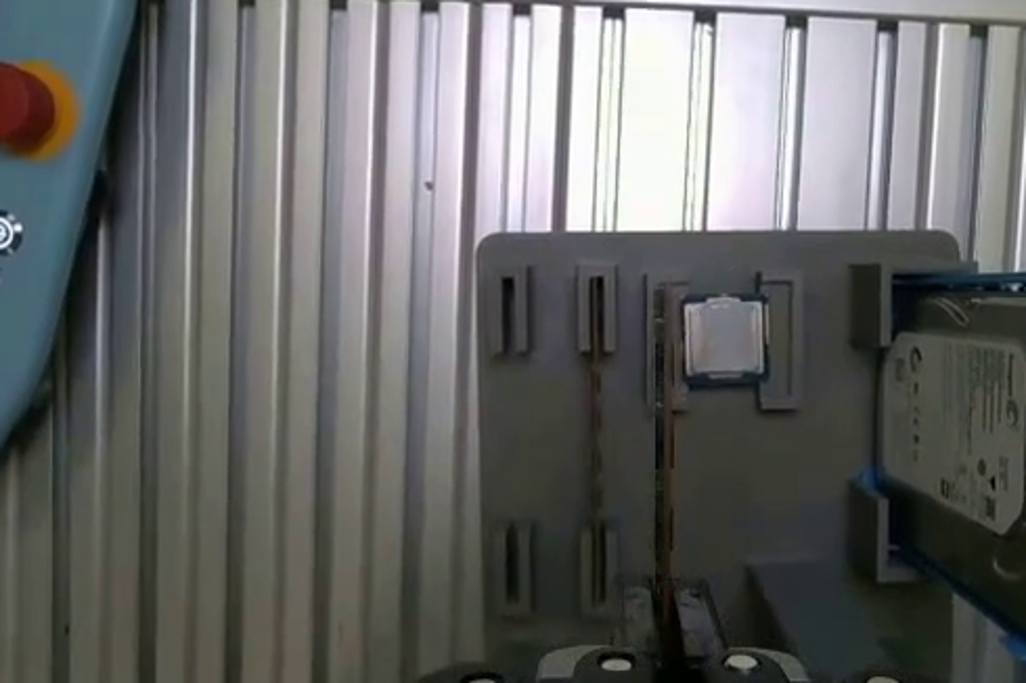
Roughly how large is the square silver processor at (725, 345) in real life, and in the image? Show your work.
Actual size ≈ 3.5 cm
Opposite edges: (725, 296), (725, 380)
Apparent size = 380 - 296 = 84 px
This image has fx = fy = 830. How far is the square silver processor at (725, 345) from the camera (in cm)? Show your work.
Depth = focal length × actual size / apparent size = 830 × 3.5 / 84 = 34.6 cm
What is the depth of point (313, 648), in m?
0.367
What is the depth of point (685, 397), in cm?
35.6
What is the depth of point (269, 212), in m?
0.358
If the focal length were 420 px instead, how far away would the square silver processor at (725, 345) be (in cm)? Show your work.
Depth = focal length × actual size / apparent size = 420 × 3.5 / 84 = 17.5 cm
